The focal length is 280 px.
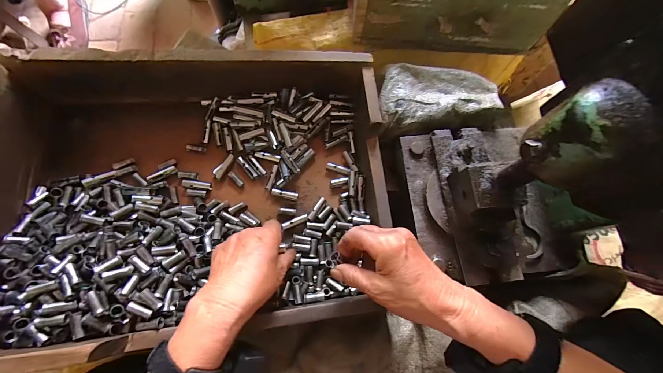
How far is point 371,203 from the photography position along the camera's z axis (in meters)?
0.39

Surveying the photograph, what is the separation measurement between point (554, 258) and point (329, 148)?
343 millimetres

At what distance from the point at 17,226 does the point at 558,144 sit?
535mm

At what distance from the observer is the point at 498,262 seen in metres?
0.35

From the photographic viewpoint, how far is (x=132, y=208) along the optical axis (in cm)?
34.8

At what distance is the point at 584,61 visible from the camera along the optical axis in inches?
8.11

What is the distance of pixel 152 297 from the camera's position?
29.9 centimetres

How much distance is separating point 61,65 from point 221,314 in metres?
0.43

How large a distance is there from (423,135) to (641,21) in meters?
0.26

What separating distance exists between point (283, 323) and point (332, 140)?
258 mm

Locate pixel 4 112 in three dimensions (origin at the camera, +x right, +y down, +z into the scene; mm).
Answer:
(-377, -85, 327)

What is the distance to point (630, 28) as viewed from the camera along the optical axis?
0.18 meters

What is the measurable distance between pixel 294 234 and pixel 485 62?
56.0cm

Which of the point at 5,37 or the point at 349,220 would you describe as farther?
the point at 5,37

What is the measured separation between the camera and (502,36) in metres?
0.50

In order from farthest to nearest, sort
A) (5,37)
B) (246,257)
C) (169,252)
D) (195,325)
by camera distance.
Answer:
(5,37) > (169,252) > (246,257) > (195,325)

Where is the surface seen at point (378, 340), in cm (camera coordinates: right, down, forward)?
(6.1, 20.1, 36.9)

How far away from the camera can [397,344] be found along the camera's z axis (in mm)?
360

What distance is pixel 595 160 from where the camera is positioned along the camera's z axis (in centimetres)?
18.7

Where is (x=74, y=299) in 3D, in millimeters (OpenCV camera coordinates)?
(-259, 114, 286)

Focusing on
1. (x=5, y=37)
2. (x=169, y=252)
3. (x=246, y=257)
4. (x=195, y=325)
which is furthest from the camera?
(x=5, y=37)

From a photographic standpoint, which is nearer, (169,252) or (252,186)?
(169,252)

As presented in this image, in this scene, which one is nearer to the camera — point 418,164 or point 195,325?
point 195,325
